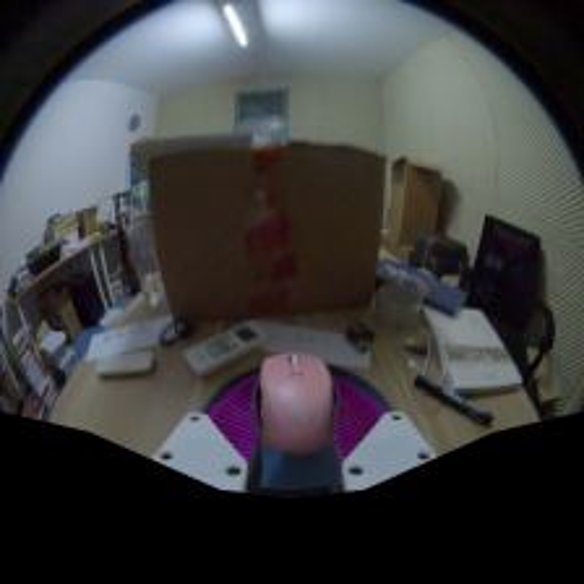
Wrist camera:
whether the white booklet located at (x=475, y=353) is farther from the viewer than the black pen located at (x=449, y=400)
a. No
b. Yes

b.

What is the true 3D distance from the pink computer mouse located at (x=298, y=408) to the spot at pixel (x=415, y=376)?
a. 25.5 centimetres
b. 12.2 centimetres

a.

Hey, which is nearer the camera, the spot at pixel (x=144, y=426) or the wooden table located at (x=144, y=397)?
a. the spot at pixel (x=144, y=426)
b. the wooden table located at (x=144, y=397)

a.

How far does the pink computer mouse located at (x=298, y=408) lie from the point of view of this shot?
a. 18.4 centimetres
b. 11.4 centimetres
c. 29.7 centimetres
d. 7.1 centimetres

b.

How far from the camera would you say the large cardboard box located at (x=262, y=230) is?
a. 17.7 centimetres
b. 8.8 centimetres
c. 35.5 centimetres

c.

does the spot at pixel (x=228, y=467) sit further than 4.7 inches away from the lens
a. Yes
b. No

b.

